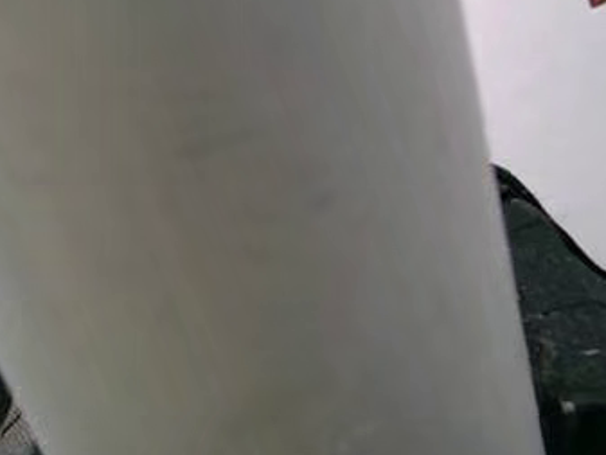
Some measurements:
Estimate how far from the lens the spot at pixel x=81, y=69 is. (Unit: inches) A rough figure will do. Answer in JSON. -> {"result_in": 2}
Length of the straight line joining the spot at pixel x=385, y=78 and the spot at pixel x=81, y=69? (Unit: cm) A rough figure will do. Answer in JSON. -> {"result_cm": 2}
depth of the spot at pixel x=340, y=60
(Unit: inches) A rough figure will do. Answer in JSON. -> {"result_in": 2}
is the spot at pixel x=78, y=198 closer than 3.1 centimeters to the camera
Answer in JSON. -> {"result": false}
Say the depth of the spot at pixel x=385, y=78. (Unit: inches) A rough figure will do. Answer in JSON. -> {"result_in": 2}
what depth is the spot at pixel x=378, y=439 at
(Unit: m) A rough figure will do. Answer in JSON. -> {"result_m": 0.06}
